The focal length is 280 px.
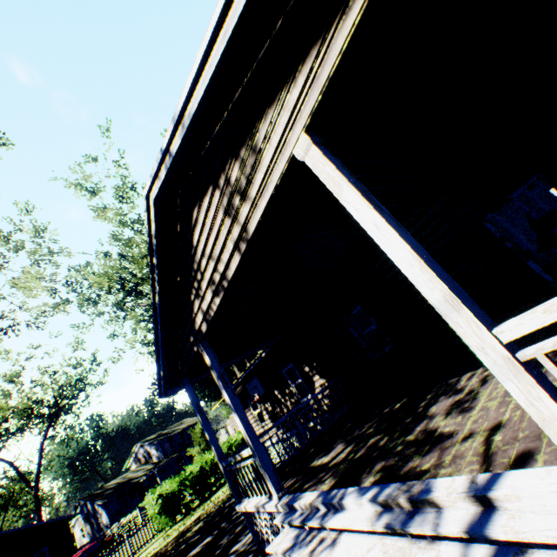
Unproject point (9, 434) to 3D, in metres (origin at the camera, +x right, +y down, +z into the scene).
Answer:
(-40.20, 23.31, 41.56)

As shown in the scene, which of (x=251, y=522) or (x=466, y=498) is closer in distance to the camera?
(x=466, y=498)

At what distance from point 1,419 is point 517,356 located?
179 feet

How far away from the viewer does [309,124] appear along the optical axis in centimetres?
279

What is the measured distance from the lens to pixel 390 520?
2789mm

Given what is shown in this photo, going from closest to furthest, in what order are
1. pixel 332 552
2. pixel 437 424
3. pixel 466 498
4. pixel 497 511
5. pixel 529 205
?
pixel 497 511 → pixel 466 498 → pixel 332 552 → pixel 437 424 → pixel 529 205

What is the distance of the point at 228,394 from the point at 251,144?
4.86 m

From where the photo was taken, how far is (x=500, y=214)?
535 inches

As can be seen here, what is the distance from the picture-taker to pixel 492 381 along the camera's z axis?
14.2 feet

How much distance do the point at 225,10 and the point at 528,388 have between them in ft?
12.6

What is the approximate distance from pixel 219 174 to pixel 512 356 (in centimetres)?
395

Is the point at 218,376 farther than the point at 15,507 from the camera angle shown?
No

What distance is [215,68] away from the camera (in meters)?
2.84

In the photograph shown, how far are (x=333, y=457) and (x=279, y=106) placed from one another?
251 inches

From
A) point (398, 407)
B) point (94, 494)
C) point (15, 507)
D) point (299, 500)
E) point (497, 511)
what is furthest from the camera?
point (15, 507)

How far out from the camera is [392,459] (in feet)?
13.1

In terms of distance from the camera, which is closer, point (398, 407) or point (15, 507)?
point (398, 407)

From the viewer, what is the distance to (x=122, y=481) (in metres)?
42.4

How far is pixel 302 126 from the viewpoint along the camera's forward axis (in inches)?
111

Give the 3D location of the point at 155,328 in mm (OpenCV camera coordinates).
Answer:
(-2980, 1211, 6738)

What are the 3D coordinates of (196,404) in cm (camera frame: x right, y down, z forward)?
(-232, 355, 786)

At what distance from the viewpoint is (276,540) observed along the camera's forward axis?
4520 millimetres

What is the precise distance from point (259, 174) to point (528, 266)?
5.77m
